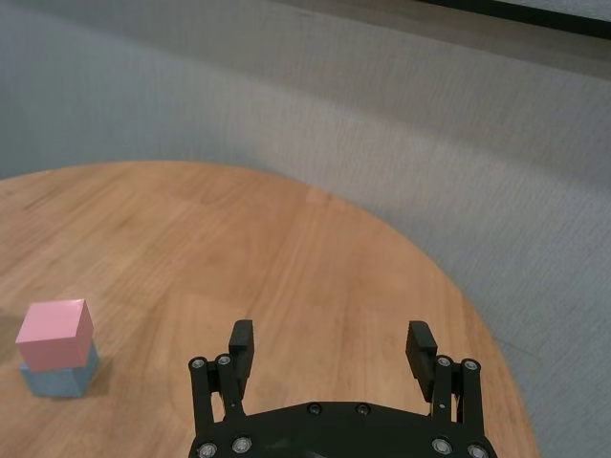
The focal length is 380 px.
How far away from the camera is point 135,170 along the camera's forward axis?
491 millimetres

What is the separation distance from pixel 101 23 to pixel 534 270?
692 mm

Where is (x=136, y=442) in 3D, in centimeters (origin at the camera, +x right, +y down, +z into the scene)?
(-10.5, 13.2, 23.0)

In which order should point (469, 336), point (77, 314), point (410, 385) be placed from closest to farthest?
point (77, 314) → point (410, 385) → point (469, 336)

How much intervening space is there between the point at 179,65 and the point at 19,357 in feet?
1.395

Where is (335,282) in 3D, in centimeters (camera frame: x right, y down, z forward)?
(2.9, 5.3, 37.2)

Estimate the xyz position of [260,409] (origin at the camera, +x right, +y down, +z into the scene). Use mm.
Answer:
(-31, 124, 258)

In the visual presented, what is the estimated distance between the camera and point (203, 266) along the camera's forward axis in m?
0.365

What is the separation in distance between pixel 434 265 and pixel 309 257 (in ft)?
0.462

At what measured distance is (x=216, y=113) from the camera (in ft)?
1.792

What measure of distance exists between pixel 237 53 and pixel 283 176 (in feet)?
0.557

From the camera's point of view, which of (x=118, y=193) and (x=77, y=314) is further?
(x=118, y=193)

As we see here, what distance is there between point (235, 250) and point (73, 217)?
177 millimetres

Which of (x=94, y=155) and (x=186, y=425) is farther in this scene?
(x=94, y=155)

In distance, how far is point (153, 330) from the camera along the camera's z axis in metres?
0.298

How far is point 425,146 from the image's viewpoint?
16.76 inches

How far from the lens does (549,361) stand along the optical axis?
18.70 inches

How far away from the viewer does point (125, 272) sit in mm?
345

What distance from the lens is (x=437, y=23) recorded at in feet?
1.196

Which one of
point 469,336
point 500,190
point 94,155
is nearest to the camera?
point 469,336

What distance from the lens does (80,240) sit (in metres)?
0.369

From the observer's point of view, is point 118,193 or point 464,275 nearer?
point 118,193

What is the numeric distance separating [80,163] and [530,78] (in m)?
0.791
